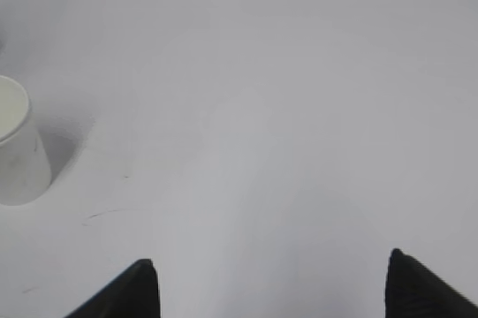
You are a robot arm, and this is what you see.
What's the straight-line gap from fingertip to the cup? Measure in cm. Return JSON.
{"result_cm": 29.2}

